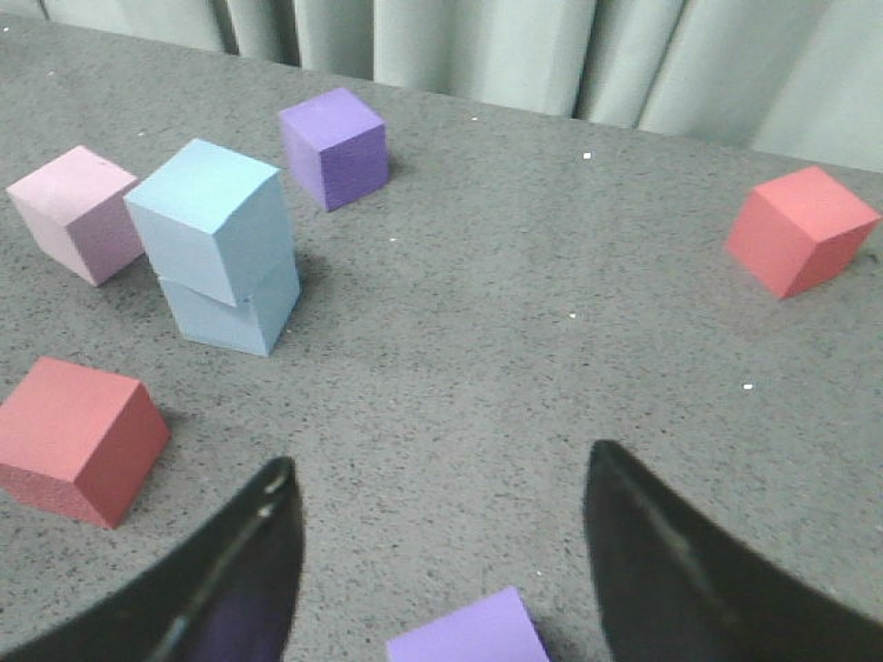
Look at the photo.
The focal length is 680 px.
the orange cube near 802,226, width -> About 89 mm.
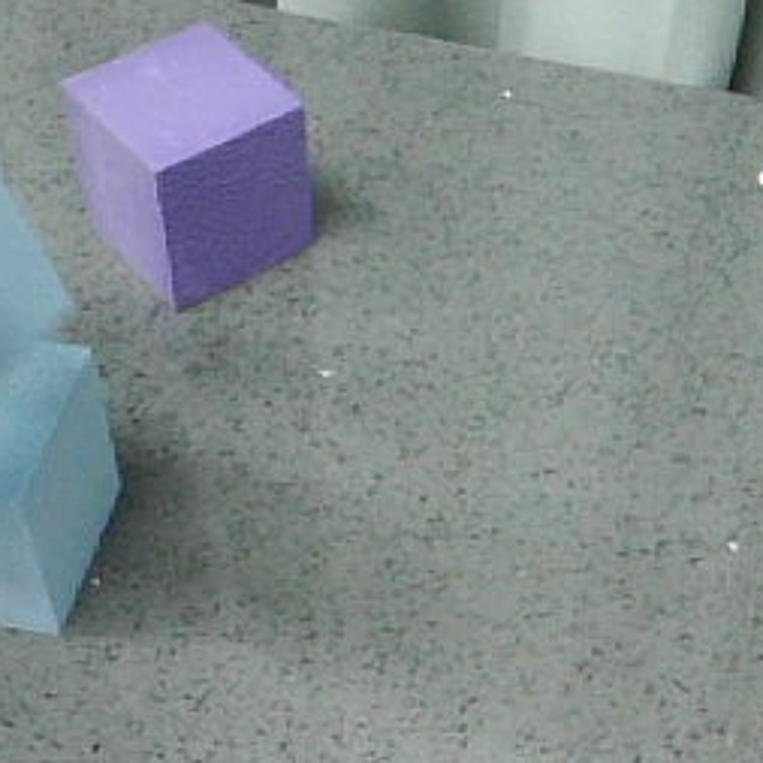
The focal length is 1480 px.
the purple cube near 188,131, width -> About 84 mm.
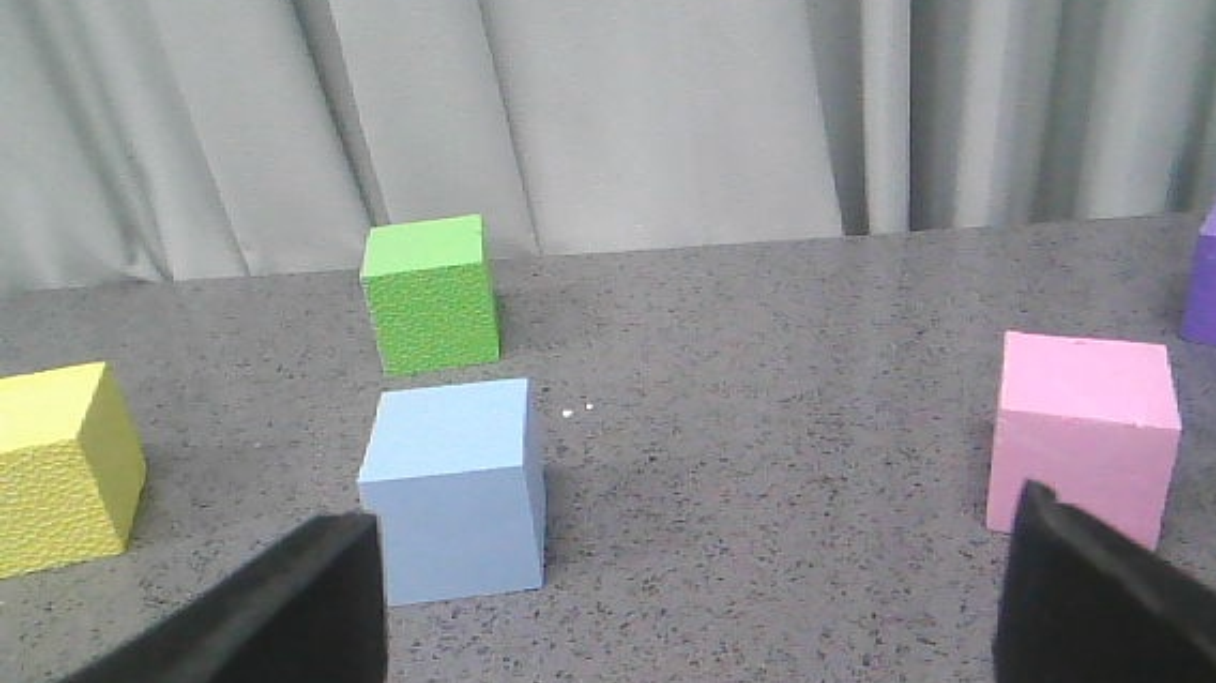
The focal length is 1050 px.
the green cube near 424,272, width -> About 61 mm.
